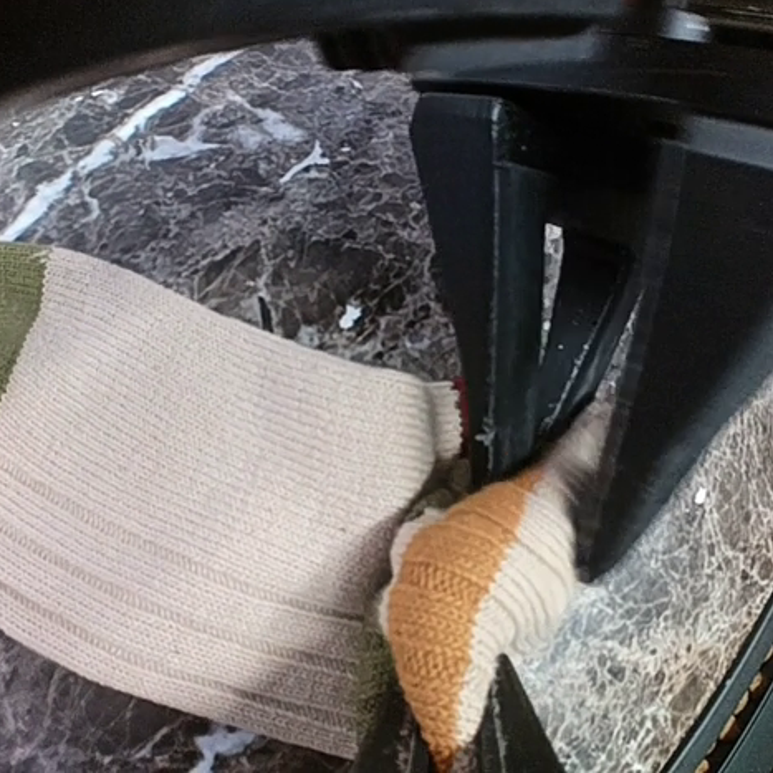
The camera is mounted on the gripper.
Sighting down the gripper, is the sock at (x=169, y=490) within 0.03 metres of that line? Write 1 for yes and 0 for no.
0
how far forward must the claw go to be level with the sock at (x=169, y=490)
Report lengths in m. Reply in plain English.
The sock at (x=169, y=490) is 0.017 metres ahead.
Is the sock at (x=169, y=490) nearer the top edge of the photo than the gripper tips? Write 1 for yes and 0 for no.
1.
